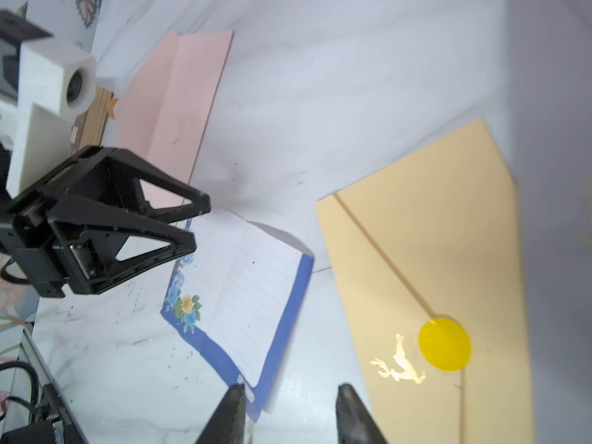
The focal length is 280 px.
Query: What depth does the camera see the pink sheet at (178, 118) at? Tell me briefly.
Result: Around 0.335m.
Query: Sideways and up-down adjustment to point the claw at the pink sheet at (178, 118)? Tell me briefly.
Result: Just 0.134m left and 0.061m up.
Query: Please say if the round yellow sticker at (444, 345) is on the left or right of the tool. Tell me briefly.
Result: Easy: right.
Query: How far must you still advance to be level with the round yellow sticker at (444, 345)? Tell me briefly.
Result: I'd say 0.053m.
